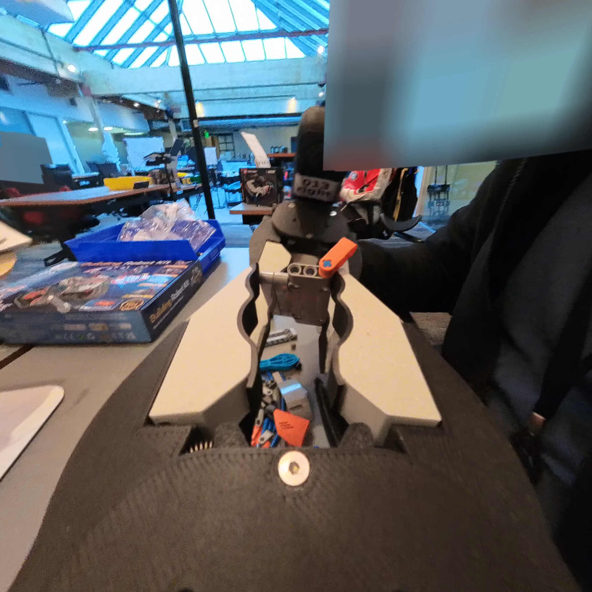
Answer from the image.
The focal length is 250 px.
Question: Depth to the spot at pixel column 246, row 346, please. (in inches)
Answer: 3.3

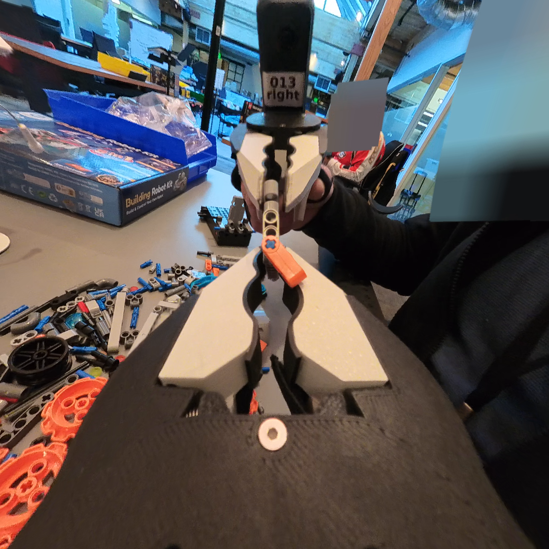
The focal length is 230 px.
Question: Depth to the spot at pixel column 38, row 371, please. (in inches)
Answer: 6.1

